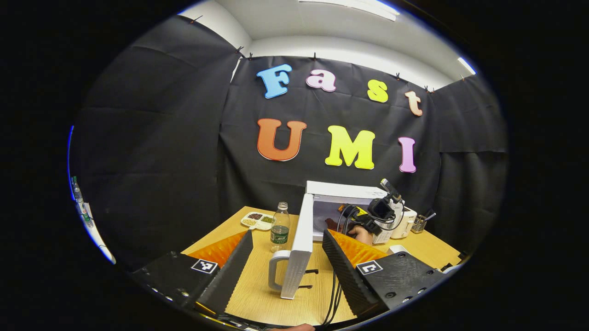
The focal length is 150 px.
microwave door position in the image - (298,250)
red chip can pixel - Can't see any red chip can
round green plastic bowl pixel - Not visible
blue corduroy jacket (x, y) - Not found
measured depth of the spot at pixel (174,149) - 58.3 centimeters
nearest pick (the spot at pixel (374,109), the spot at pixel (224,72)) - The spot at pixel (224,72)
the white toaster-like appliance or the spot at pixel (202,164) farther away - The spot at pixel (202,164)
